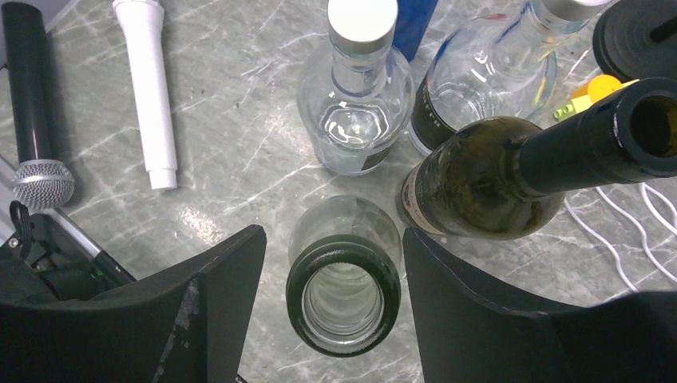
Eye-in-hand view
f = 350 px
A list sorted from nearest to farthest from the camera puts the blue bottle at (417, 21) before the silver cap at (362, 19). Is that order wrong or correct?
wrong
Suppose a cable pulls the blue bottle at (417, 21) and the silver cap at (362, 19) toward the lens at the same speed. Does the blue bottle at (417, 21) arrive first?
no
